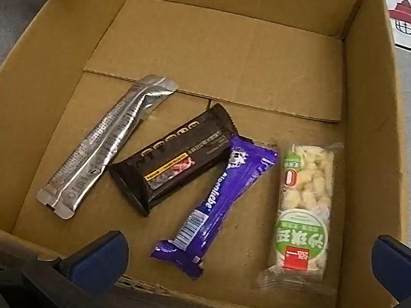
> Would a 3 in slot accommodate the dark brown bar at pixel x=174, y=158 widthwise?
Yes
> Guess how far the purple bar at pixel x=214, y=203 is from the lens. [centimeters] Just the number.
27.0
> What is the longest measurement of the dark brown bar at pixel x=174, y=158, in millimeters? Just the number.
114
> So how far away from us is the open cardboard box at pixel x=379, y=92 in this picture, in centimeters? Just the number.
28.5
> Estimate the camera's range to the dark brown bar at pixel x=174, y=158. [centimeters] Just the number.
30.0
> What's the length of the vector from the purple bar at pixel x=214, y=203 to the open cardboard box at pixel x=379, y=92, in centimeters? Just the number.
15.5
